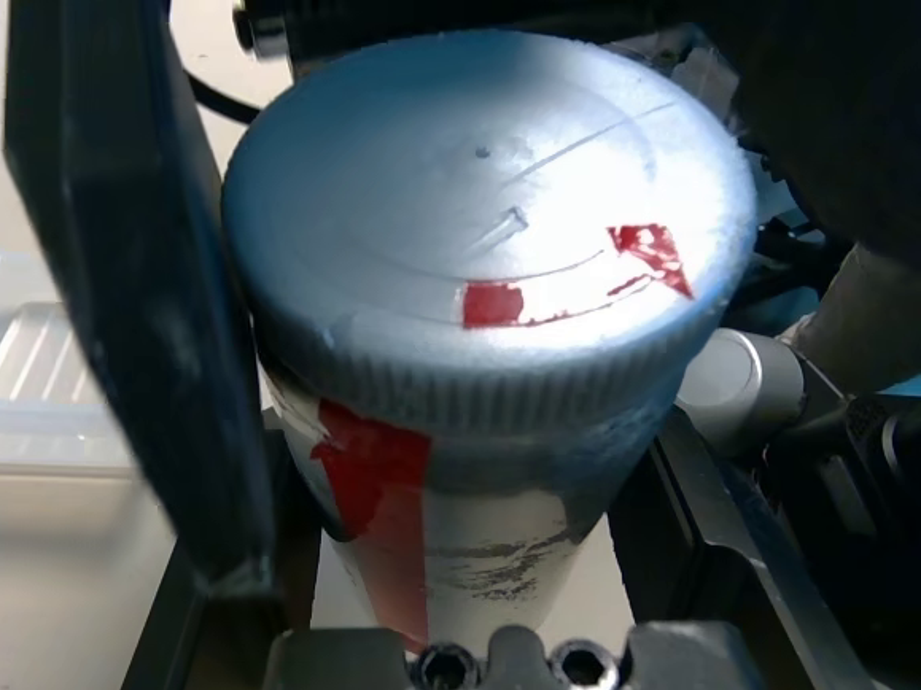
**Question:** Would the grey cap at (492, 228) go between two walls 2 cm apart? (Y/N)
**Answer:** N.

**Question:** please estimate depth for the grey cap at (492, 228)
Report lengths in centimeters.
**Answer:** Roughly 6.9 cm.

